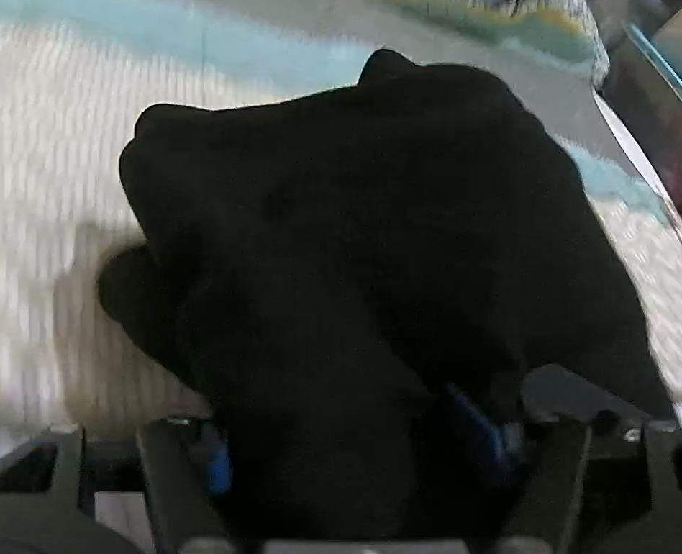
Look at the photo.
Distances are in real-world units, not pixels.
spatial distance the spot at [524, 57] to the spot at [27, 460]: 0.851 metres.
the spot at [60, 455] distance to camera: 0.086 metres.
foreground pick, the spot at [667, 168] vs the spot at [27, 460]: The spot at [27, 460].
